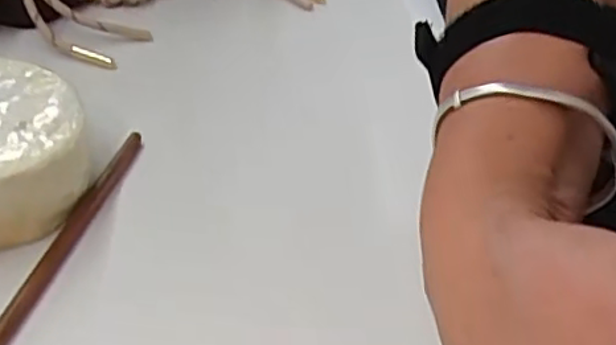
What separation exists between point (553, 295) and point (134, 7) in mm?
359

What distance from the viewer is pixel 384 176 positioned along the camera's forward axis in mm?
395

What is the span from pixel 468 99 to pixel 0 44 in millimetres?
291

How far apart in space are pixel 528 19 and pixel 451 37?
2.6 centimetres

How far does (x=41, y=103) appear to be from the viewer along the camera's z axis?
1.038 ft

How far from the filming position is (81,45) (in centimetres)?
41.9

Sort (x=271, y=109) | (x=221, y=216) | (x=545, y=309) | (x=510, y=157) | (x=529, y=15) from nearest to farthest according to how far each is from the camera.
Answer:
(x=545, y=309)
(x=510, y=157)
(x=529, y=15)
(x=221, y=216)
(x=271, y=109)

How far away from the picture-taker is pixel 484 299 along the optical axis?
0.549 ft

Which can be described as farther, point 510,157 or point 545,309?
point 510,157

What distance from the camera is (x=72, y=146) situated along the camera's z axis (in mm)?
300

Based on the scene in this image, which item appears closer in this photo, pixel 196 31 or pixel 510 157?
pixel 510 157

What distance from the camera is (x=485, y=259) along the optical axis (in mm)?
172

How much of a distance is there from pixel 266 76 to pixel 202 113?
46 millimetres

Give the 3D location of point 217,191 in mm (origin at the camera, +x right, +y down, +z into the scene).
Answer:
(-48, 10, 398)

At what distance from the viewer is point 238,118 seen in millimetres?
426

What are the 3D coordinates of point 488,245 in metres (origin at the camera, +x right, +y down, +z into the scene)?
(0.041, 0.017, 0.174)

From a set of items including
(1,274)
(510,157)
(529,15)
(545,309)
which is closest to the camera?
(545,309)

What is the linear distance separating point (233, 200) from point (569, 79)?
0.677 ft

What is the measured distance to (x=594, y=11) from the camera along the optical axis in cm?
25.0

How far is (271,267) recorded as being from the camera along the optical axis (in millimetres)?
368

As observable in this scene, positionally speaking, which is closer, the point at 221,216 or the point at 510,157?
the point at 510,157

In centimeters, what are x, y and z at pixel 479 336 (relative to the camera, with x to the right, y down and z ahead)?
(3.8, 3.6, 16.6)

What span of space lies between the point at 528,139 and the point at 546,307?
7.0 centimetres
